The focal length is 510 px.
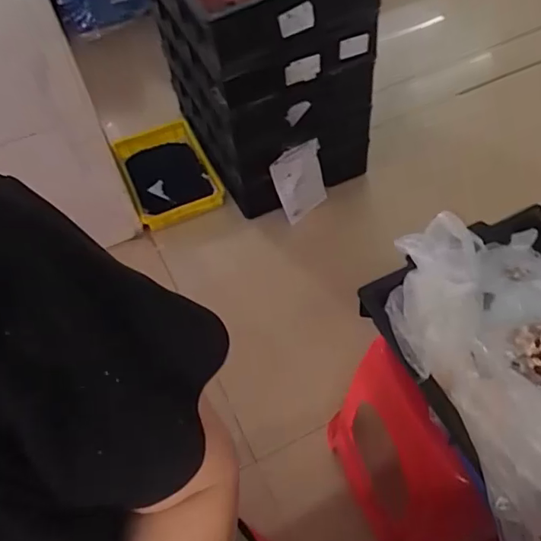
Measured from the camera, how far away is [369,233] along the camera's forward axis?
1515mm

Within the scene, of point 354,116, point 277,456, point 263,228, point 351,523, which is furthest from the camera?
point 263,228

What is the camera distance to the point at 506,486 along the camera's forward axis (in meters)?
0.430

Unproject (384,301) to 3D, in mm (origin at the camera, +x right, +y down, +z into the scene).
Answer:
(134, 37, 585)

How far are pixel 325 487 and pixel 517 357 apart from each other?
58.0 centimetres

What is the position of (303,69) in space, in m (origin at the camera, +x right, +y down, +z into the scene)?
(0.079, -0.461, 1.195)

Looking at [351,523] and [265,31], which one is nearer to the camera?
[351,523]

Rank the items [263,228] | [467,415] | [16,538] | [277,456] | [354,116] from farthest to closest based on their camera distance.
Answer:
1. [263,228]
2. [354,116]
3. [277,456]
4. [467,415]
5. [16,538]

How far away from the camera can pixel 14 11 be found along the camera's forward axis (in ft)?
3.221

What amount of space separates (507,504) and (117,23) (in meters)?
2.157

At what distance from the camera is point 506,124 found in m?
1.400

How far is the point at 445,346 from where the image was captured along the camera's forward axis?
1.720 feet

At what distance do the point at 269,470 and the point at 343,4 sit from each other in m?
0.996

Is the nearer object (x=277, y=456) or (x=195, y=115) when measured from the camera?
(x=277, y=456)

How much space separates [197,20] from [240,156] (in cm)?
32.4

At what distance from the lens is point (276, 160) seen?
1333 mm

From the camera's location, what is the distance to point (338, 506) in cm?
97.0

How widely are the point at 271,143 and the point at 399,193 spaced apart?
0.437 m

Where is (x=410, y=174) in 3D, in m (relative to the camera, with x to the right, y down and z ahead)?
(0.415, -0.282, 1.491)

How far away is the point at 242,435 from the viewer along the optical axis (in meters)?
1.092

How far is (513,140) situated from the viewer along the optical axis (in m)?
1.388

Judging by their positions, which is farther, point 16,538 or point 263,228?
point 263,228

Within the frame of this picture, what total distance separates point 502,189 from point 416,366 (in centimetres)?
107.1
